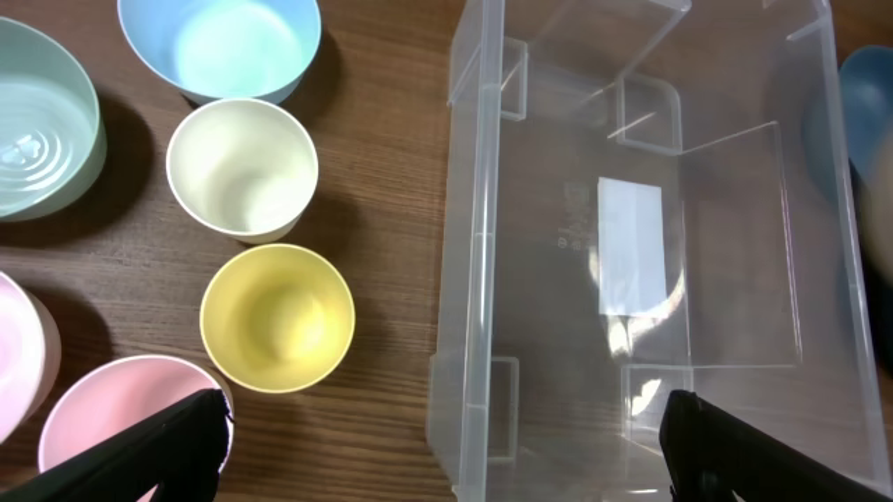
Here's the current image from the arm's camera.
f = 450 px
- Suppose a robot must pull the container at pixel [652, 276], not push it, so it lines up with the image centre. Which side of the container at pixel [652, 276] should the gripper hold, right or left?
- Left.
- To slide the yellow cup toward the centre of the photo, which side of it should you push on, right or left?
- Left.
- If the image is split into two equal columns numbered 0 and 1 from the left, which holds the yellow cup, column 0 or column 1?
- Column 0.
